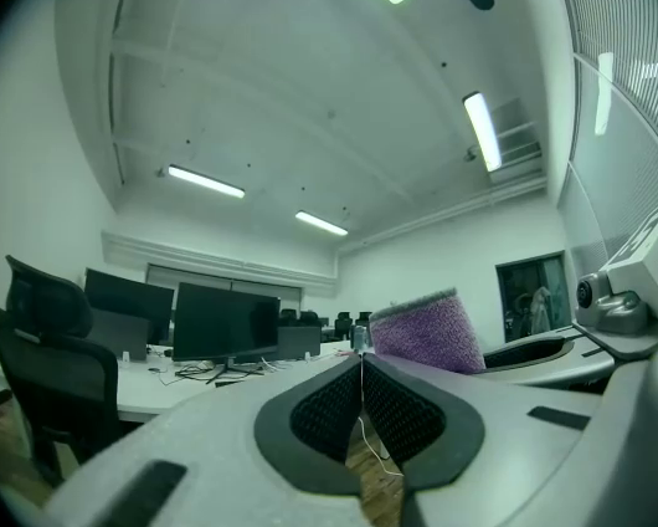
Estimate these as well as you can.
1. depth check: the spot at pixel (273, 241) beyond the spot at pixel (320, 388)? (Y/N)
Y
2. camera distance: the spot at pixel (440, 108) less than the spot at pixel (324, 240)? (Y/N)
Y
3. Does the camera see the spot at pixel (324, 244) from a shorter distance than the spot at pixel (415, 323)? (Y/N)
N
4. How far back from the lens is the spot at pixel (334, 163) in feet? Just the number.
9.7
